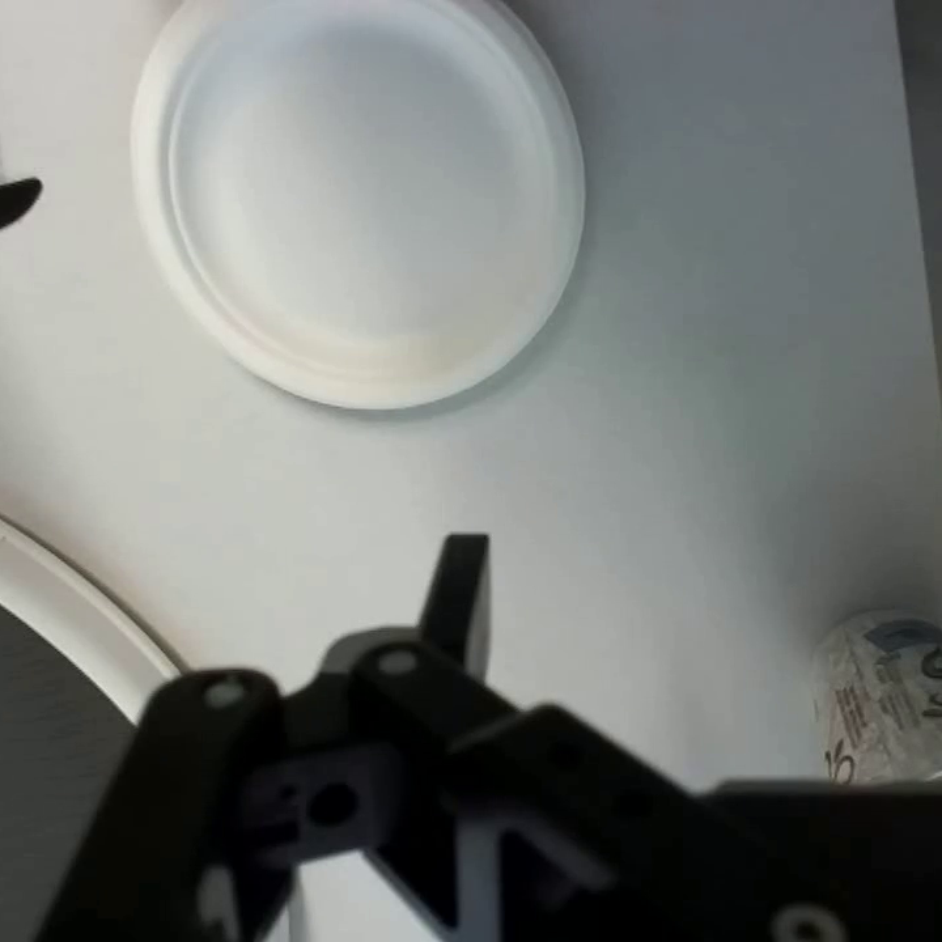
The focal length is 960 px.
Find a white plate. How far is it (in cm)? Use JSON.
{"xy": [356, 145], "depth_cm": 33.1}
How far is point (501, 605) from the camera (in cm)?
39.7
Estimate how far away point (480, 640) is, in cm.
13.9
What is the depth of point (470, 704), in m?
0.108
